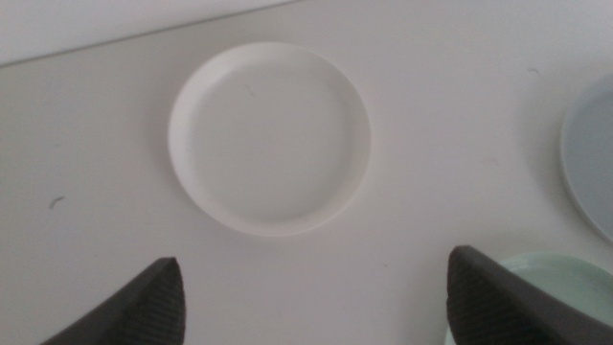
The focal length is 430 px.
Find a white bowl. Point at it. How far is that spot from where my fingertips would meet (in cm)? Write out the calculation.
Where the fingertips would meet: at (320, 285), depth: about 11.9 cm
White bowl: at (270, 137), depth: about 42.0 cm
Ahead = object depth - fingertip depth = 42.0 - 11.9 = 30.1 cm
Right of the fingertips: about -3.8 cm
Down from the fingertips: about -6.5 cm
Total distance = sqrt(ahead^2 + right^2 + down^2) = sqrt(30.1^2 + (-3.8)^2 + (-6.5)^2) = 31.0 cm
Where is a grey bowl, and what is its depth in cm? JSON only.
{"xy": [589, 157], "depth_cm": 41.9}
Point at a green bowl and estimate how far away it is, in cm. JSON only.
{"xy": [565, 282], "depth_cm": 37.3}
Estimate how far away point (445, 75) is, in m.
0.450
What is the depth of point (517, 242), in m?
0.389
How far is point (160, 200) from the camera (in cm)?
40.1
